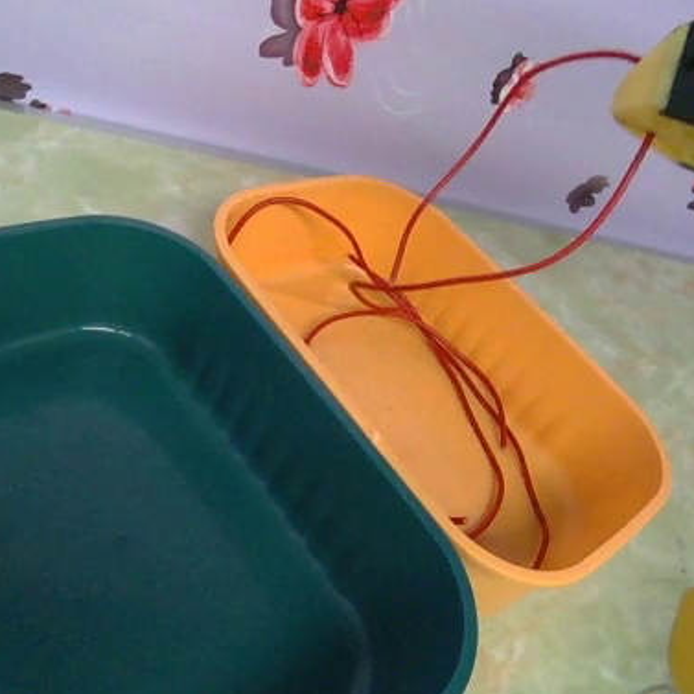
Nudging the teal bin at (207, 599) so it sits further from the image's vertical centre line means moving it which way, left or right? Left.
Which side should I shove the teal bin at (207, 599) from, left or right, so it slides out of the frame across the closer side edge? Right.
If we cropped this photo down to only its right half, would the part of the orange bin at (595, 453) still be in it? Yes.
